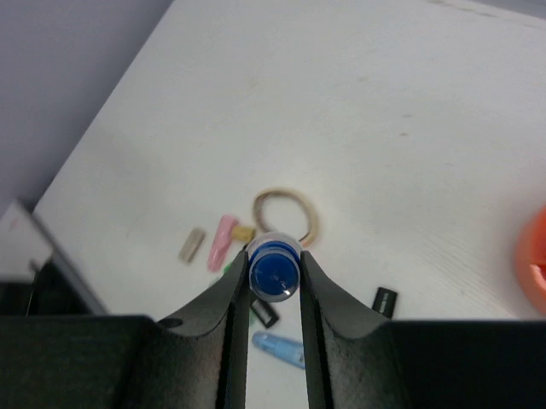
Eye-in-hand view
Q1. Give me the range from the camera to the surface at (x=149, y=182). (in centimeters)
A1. Somewhere near 59.2 centimeters.

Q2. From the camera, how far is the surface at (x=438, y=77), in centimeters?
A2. About 44.7 centimeters.

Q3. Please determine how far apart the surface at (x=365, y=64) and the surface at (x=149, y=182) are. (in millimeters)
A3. It comes to 406 millimeters.

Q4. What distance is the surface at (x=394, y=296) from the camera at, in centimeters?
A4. Estimated at 39.6 centimeters.

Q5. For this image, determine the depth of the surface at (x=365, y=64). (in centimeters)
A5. About 49.1 centimeters.

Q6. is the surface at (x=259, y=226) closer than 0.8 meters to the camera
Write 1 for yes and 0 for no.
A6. 1

